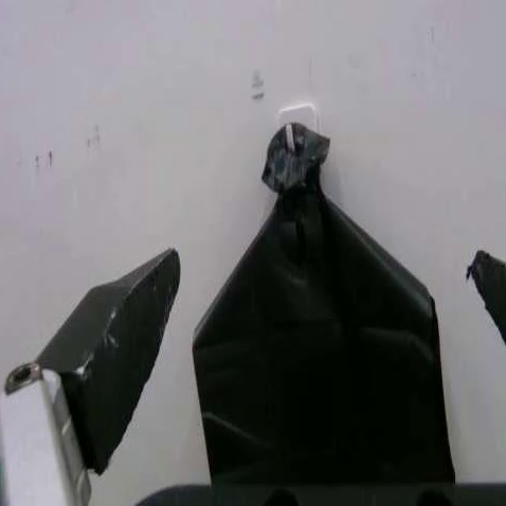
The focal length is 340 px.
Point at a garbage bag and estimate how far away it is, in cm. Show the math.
Location: (315, 349)
Opposite edges: (200, 322), (429, 296)
Size in the image = sqrt((429 - 200)^2 + (322 - 296)^2) = 230 px
Physical size ≈ 26.8 cm
Distance from the camera = focal length * physical size / size in the image = 340 * 26.8 / 230 = 39.6 cm
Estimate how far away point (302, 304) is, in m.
0.423
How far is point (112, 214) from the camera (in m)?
0.532
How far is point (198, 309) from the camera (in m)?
0.488
